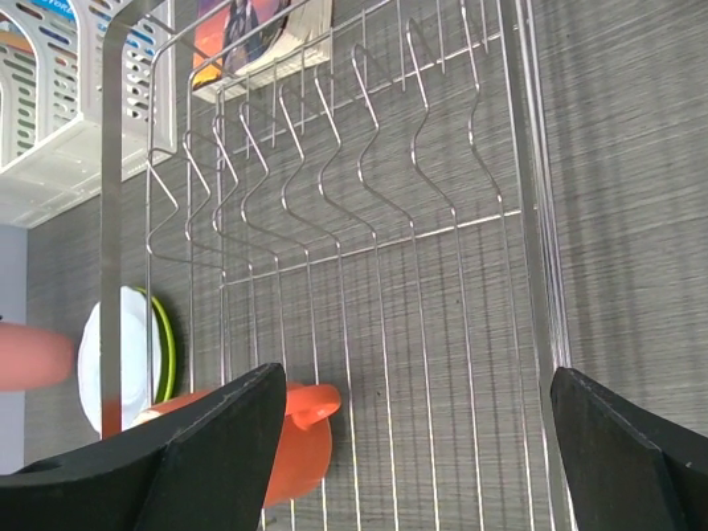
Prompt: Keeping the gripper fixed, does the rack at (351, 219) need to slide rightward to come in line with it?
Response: yes

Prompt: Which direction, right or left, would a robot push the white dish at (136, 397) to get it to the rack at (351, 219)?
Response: right

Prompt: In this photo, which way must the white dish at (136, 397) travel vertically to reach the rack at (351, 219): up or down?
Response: up

